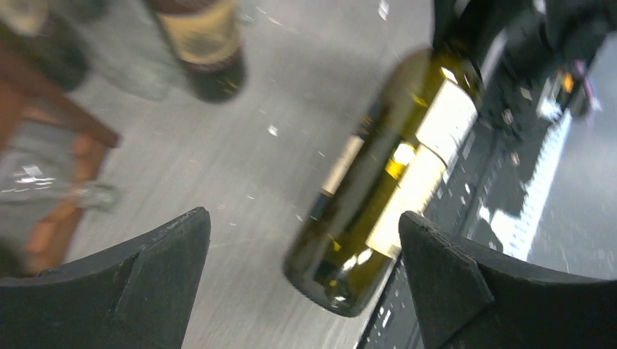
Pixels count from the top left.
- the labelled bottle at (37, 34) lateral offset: left by 0.251 m
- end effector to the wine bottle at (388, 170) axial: 0.059 m
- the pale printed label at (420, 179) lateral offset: right by 0.079 m
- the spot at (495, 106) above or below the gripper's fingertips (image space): above
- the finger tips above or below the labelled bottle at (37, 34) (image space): below
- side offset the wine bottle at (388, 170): right by 0.058 m
